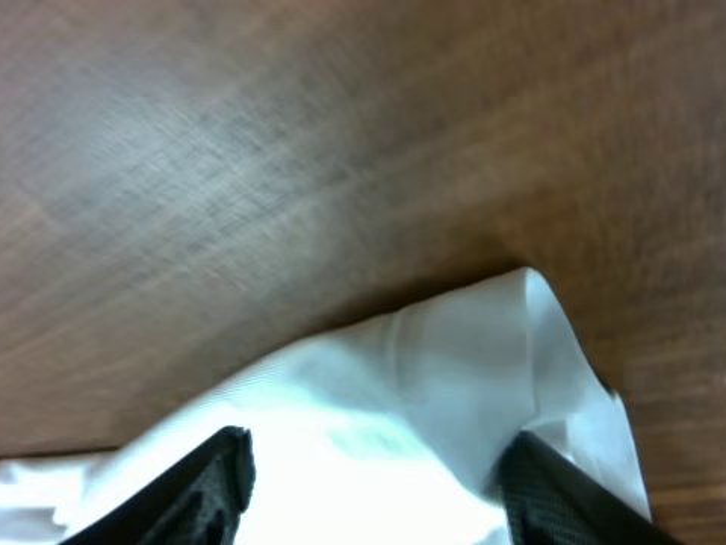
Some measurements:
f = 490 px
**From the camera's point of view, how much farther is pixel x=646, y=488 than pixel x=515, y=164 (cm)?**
2.2 cm.

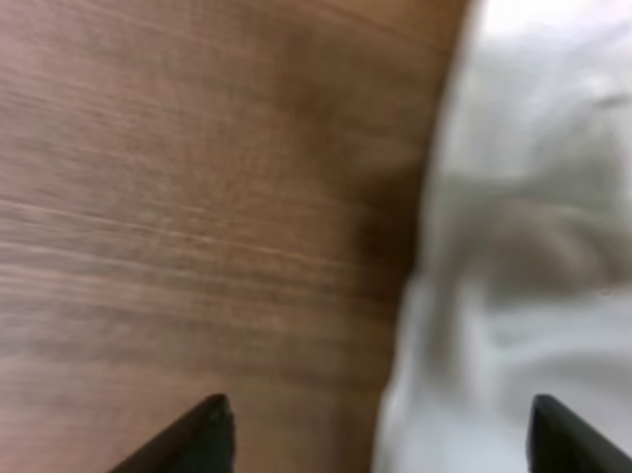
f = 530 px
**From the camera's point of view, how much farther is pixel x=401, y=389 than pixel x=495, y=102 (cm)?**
2.2 cm.

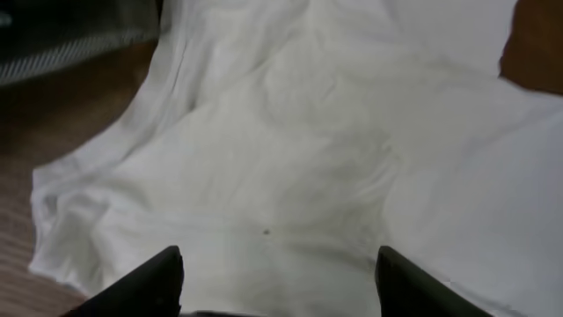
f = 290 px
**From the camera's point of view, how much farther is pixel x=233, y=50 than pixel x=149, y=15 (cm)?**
3.2 cm.

